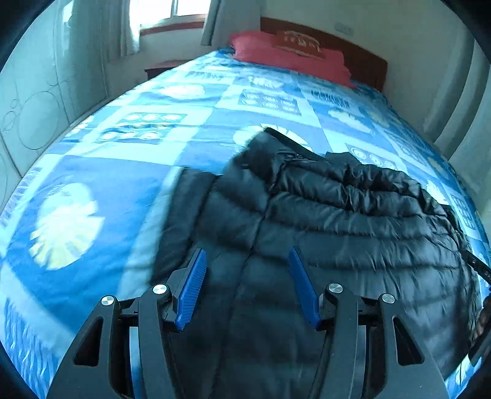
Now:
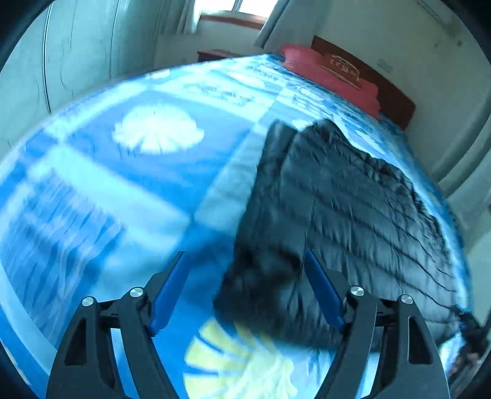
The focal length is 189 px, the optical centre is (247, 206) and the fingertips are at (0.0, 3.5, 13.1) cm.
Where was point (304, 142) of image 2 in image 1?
[224, 202]
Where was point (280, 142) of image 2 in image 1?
[187, 211]
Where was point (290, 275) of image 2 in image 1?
out of view
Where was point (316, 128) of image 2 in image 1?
[246, 161]
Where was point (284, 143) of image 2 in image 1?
[194, 210]
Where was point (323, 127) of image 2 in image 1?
[259, 153]
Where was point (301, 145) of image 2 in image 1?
[220, 208]
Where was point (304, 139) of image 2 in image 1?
[224, 197]
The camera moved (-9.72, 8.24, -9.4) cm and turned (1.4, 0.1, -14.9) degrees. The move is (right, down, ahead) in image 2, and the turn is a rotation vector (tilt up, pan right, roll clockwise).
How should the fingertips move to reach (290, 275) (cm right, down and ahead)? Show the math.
In image 1: out of view, so can't triangulate
Depth ≈ 13.1 cm
Right of the camera ≈ 3.2 cm
Down from the camera ≈ 5.1 cm
From the fingertips = (right, down, depth) - fingertips = (3.2, 5.1, 13.1) - (0.0, 3.5, 13.1) = (3.2, 1.6, 0.0) cm
If I closed now, would that point be between the fingertips? maybe
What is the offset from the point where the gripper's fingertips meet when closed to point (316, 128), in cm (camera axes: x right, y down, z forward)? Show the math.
In image 1: (246, 161)
Lens distortion: too large to triangulate
Depth ≈ 26.8 cm
Right of the camera ≈ 11.0 cm
Down from the camera ≈ -12.5 cm
From the fingertips = (right, down, depth) - fingertips = (11.0, -12.5, 26.8) - (0.0, 3.5, 13.1) = (11.0, -16.0, 13.7) cm
If I closed now, would that point be between the fingertips? no
